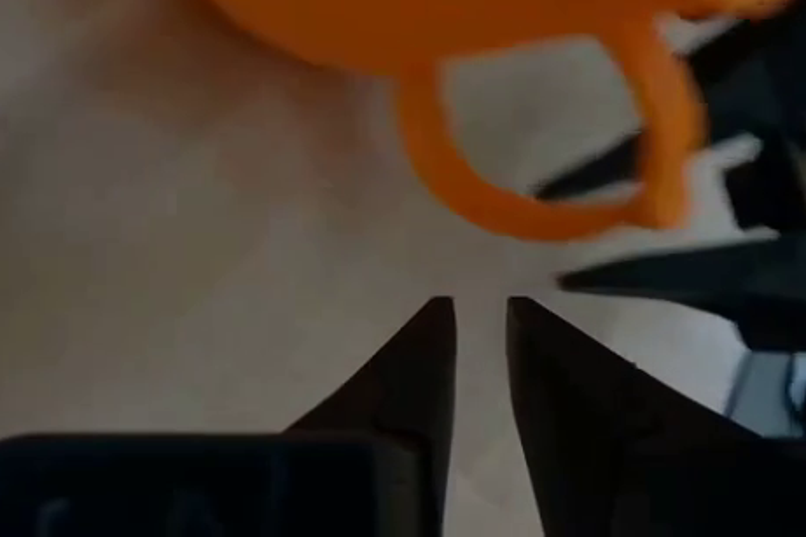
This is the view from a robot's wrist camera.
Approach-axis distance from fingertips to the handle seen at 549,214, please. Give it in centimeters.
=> 1.2 centimeters
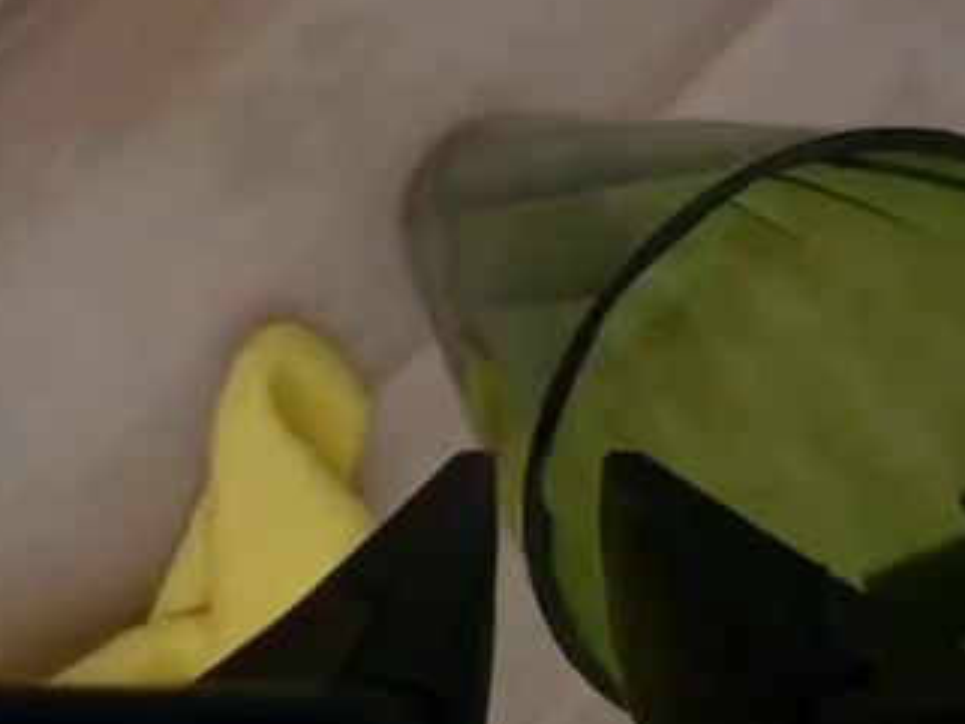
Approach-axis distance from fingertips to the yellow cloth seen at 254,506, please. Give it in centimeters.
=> 12.7 centimeters
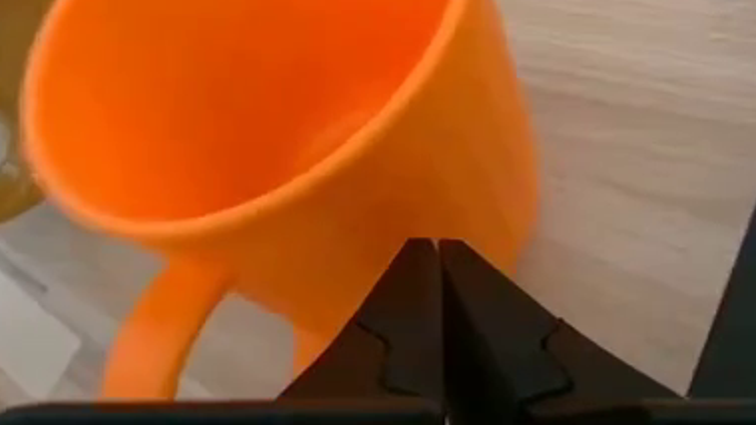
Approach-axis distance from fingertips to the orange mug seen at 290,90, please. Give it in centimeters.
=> 7.8 centimeters
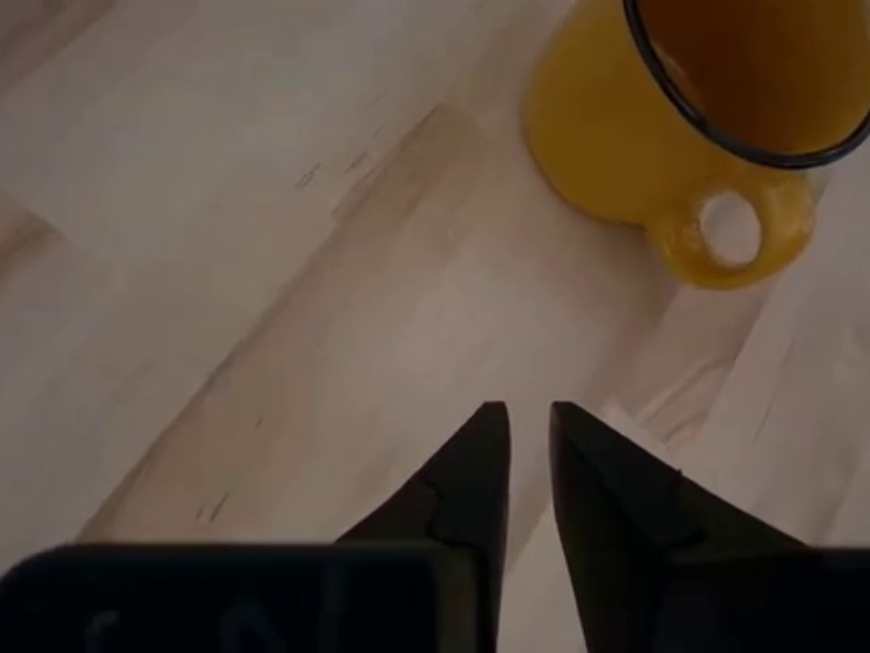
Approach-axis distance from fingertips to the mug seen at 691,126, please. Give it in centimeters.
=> 9.7 centimeters
